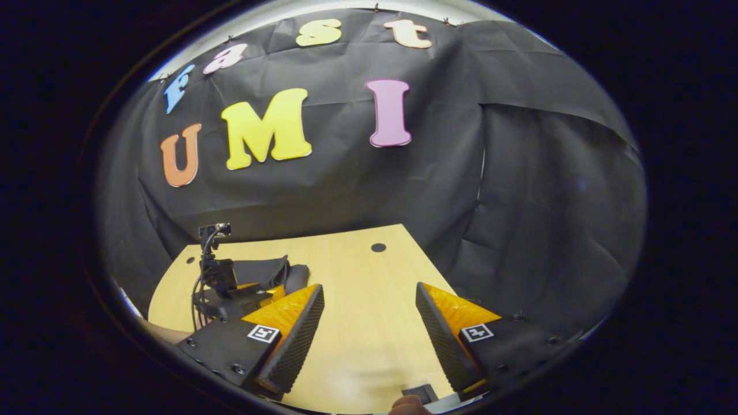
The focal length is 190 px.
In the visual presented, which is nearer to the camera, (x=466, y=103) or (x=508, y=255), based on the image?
(x=466, y=103)

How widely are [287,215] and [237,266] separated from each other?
304mm

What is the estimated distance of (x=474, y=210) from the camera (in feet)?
2.676

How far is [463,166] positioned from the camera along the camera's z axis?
0.708 meters

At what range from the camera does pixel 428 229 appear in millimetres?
826

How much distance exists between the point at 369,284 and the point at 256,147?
644 mm

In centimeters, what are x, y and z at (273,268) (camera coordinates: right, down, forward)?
(-29.3, 19.3, 48.0)

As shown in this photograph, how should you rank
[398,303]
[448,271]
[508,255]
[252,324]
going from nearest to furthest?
[252,324], [398,303], [508,255], [448,271]

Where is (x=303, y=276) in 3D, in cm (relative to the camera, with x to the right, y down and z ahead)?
(-19.8, 21.5, 49.7)

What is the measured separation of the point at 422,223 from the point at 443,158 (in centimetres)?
33.7

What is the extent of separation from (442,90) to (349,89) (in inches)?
14.90

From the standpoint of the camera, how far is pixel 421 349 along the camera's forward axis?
27.5 cm

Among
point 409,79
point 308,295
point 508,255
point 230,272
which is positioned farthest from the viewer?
point 508,255

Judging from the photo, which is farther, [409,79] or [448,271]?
[448,271]

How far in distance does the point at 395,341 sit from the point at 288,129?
763 mm

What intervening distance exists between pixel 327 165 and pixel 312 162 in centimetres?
5.7

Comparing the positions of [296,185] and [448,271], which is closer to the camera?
[296,185]

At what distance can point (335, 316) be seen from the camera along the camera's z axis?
376 millimetres

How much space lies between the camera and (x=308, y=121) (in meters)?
0.546

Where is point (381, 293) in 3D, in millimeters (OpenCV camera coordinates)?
(29, 242, 449)

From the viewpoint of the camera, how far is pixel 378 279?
1.645 feet

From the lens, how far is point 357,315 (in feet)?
1.248

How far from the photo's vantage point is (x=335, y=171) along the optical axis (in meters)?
0.642
